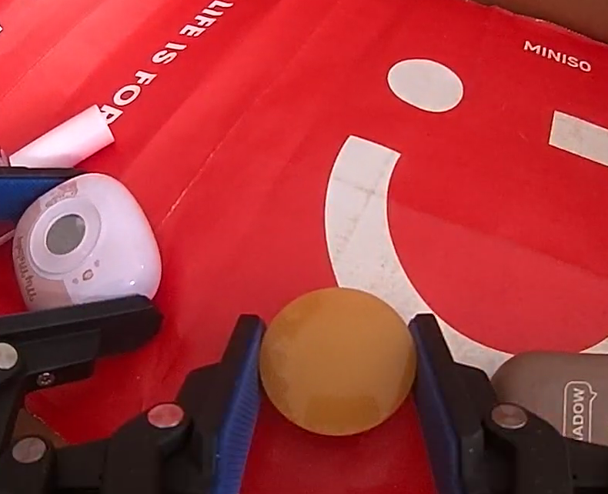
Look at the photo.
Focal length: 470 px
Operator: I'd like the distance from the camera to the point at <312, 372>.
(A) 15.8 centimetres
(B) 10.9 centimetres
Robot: B
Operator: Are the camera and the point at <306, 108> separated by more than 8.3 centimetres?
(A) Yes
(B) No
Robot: A
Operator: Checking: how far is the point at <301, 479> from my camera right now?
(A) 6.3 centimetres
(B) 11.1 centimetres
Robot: B
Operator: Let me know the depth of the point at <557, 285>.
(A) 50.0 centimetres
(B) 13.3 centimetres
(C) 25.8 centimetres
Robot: B
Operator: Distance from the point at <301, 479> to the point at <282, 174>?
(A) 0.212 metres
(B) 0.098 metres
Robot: B
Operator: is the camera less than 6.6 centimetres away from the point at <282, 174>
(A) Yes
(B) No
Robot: B
